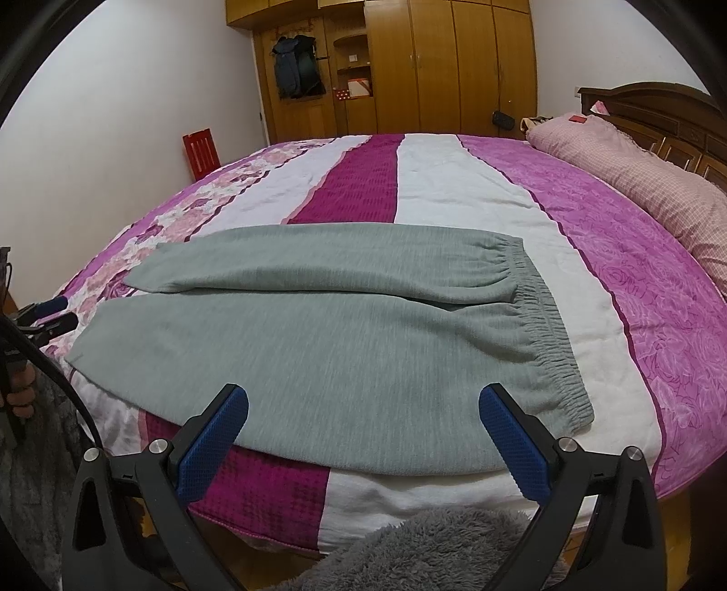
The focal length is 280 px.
1. distance from camera to the spot at pixel (467, 78)?
1.86 m.
2. distance from camera to the spot at pixel (276, 129)?
2.94 m.
3. distance from camera to the spot at pixel (459, 236)?
0.37 m.
4. distance from camera to the spot at pixel (217, 151)?
2.12 m.
5. distance from camera to the spot at pixel (389, 190)?
0.53 m.
6. distance from camera to the spot at pixel (557, 139)?
0.87 m.
